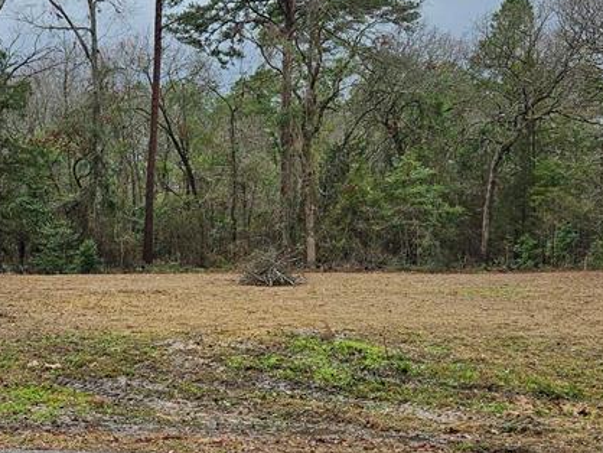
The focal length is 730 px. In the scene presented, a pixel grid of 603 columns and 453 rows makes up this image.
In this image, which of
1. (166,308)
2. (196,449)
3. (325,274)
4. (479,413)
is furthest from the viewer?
(325,274)

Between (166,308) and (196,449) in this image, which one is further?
(166,308)

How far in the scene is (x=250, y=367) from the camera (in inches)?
235

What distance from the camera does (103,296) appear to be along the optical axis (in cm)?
1182

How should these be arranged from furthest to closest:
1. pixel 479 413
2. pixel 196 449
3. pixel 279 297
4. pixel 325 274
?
pixel 325 274 → pixel 279 297 → pixel 479 413 → pixel 196 449

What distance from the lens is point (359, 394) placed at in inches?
214

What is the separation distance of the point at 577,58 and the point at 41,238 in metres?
18.0

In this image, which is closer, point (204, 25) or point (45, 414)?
point (45, 414)

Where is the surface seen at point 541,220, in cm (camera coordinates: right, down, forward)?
(841, -19, 2714)

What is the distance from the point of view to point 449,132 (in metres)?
27.3

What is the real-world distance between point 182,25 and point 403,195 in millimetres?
9212

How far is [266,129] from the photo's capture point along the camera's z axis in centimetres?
2853

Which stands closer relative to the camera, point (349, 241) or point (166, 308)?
point (166, 308)

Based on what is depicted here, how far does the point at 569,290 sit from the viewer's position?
49.7 ft

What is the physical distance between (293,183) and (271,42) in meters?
4.49

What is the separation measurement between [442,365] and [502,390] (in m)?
0.74

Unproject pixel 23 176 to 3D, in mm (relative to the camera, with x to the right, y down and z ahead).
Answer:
(-9033, -1609, 23039)

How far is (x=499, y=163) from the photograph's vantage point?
27218 millimetres

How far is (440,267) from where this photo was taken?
2567 centimetres

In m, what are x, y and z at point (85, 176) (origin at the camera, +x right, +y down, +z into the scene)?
(-7.80, -1.78, 25.80)

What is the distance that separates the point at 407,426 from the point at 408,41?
72.7 ft

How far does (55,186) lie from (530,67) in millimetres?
16561

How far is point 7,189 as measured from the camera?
2295cm
